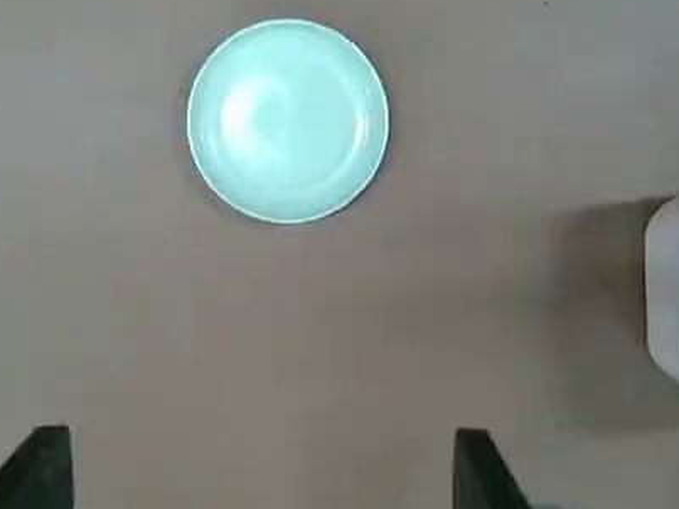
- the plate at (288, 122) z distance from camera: 0.651 metres
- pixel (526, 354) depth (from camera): 0.725 metres
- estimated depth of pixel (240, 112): 0.644 metres
